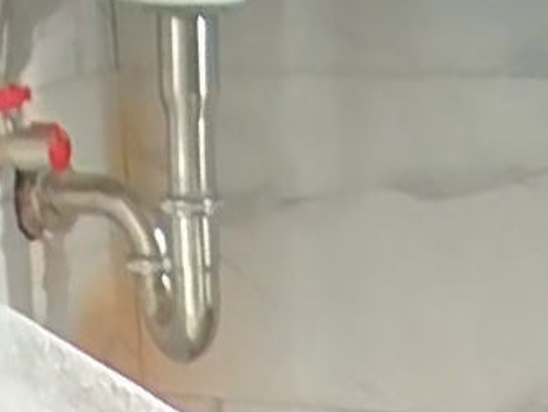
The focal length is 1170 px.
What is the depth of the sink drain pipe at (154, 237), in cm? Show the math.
Edge pixels: (171, 10), (174, 360)
Real span: about 24.9 cm
Span in the image = sqrt((174 - 171)^2 + (360 - 10)^2) = 350 px
Distance = focal length * real span / span in the image = 1170 * 24.9 / 350 = 83.2 cm
